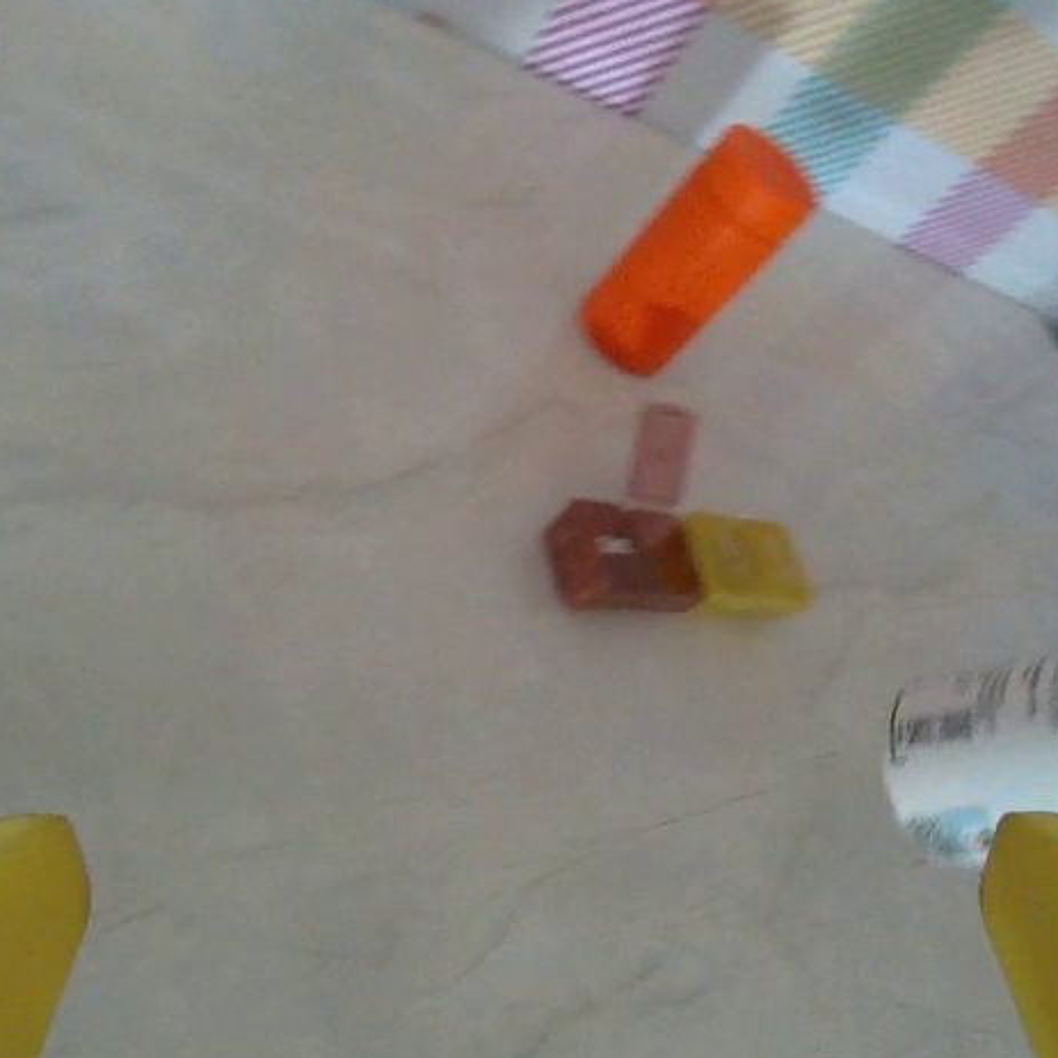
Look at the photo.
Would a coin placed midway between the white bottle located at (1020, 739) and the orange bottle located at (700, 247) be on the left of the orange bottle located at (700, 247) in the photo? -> no
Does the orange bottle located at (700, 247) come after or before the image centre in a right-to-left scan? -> before
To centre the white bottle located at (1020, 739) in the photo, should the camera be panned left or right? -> right
